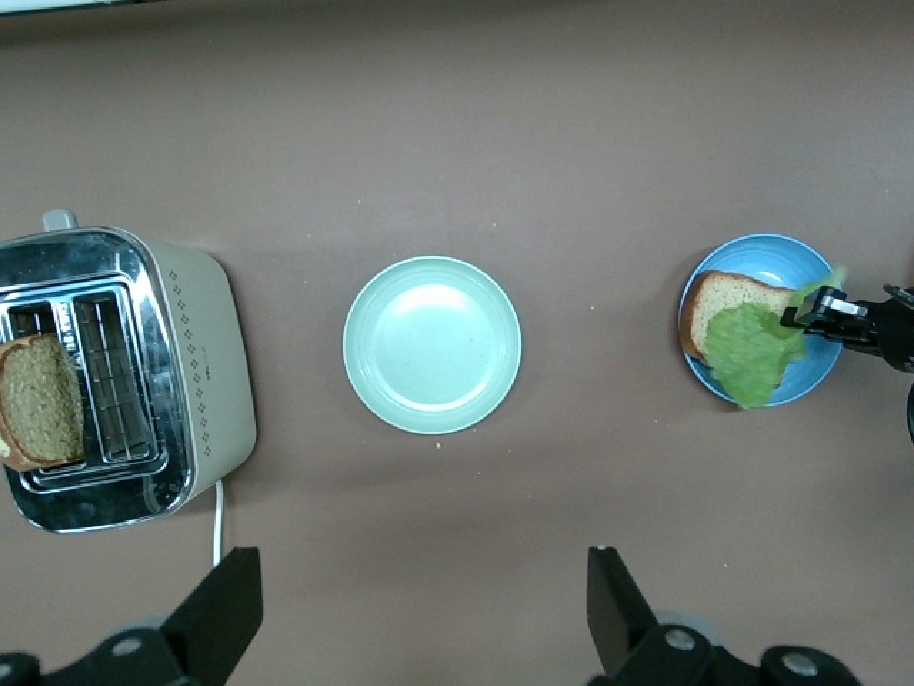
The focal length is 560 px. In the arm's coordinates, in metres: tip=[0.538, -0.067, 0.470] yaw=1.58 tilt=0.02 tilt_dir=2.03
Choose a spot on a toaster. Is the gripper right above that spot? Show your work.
Toaster: at (140, 313)
Where the gripper would land: (444, 371)
Error right in the picture: about -0.243 m
Error up in the picture: about 0.075 m
Picture right, in the arm's axes = (cos(yaw), sin(yaw)) = (cos(1.58), sin(1.58)) = (-0.009, 1.000)
Picture up, in the arm's axes = (-sin(yaw), cos(yaw)) = (-1.000, -0.009)
Move = error right * picture right + error up * picture up = -0.243 * (-0.009, 1.000) + 0.075 * (-1.000, -0.009) = (-0.073, -0.244) m
New position = tip + move = (0.538, -0.067) + (-0.073, -0.244) = (0.465, -0.311) m
Length of the move = sqrt((-0.073)^2 + (-0.244)^2) = 0.255 m
Lined up (within 0.02 m)? 0.255 >= 0.02, so no
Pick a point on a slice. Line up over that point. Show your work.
Slice: at (39, 386)
Where the gripper would land: (444, 371)
Error right in the picture: about -0.319 m
Error up in the picture: about 0.020 m (measured in the arm's xy plane; from this camera angle, the point appears below the landing spot)
Picture right, in the arm's axes = (cos(yaw), sin(yaw)) = (cos(1.58), sin(1.58)) = (-0.009, 1.000)
Picture up, in the arm's axes = (-sin(yaw), cos(yaw)) = (-1.000, -0.009)
Move = error right * picture right + error up * picture up = -0.319 * (-0.009, 1.000) + 0.020 * (-1.000, -0.009) = (-0.017, -0.319) m
New position = tip + move = (0.538, -0.067) + (-0.017, -0.319) = (0.521, -0.386) m
Length of the move = sqrt((-0.017)^2 + (-0.319)^2) = 0.319 m
Lined up to begin with (within 0.02 m)? 0.319 >= 0.02, so no
